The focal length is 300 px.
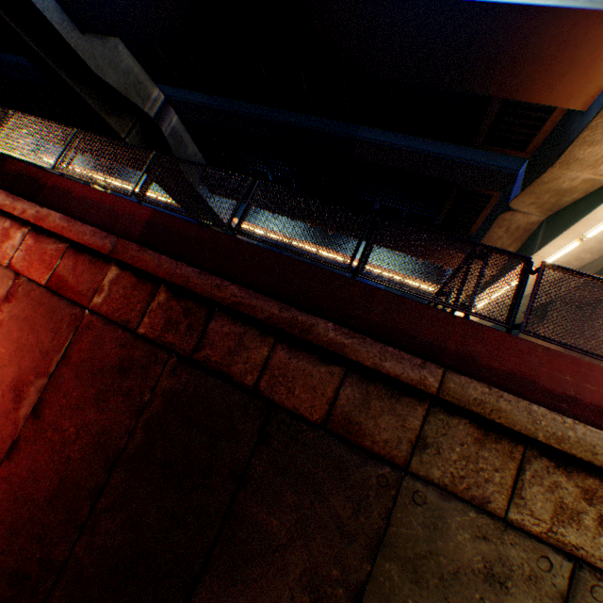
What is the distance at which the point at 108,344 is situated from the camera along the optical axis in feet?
17.7

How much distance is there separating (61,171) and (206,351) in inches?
238

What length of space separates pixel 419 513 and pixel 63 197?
29.6ft

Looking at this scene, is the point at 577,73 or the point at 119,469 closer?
the point at 119,469

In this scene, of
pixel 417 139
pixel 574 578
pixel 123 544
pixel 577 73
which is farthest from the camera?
pixel 417 139

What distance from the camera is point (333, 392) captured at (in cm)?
444

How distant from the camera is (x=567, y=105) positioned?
7.48 meters

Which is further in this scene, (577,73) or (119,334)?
(577,73)

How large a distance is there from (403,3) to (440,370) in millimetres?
8298

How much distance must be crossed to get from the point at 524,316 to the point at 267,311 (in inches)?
151

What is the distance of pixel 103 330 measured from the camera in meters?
5.50

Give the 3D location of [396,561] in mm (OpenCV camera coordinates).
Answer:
(1202, 3294, 3826)

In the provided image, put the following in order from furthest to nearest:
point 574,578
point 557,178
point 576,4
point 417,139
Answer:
1. point 417,139
2. point 557,178
3. point 576,4
4. point 574,578

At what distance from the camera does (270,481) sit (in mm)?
4332

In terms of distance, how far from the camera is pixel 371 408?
429 centimetres

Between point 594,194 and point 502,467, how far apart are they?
8.91 meters

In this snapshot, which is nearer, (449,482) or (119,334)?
(449,482)

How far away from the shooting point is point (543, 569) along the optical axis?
3.54m

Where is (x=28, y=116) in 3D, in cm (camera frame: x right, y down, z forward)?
(-710, -482, 785)

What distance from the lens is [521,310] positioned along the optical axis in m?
17.4

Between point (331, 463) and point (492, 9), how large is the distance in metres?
9.45

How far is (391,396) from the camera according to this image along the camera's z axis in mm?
4277

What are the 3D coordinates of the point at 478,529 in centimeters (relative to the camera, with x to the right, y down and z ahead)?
(219, 283, 374)
